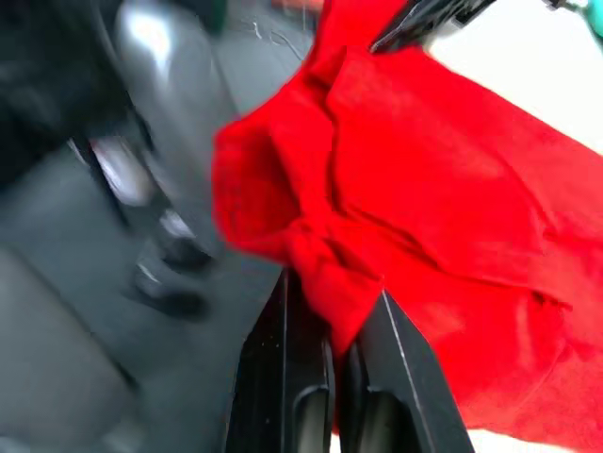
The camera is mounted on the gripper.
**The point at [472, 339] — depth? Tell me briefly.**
About 11.6 cm from the camera.

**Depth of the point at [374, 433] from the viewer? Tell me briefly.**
I'd estimate 6.2 cm.

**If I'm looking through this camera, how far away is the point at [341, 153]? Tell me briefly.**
The point at [341, 153] sits about 10.1 cm away.

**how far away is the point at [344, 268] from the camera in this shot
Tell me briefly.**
Roughly 7.0 cm from the viewpoint.

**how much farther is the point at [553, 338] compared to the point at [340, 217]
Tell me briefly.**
About 4.3 cm.

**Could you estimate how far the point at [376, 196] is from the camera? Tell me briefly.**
Somewhere near 10.6 cm.

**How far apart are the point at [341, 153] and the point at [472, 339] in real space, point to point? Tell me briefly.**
The distance is about 7.2 cm.

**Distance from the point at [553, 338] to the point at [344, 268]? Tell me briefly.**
That's roughly 11.6 cm.

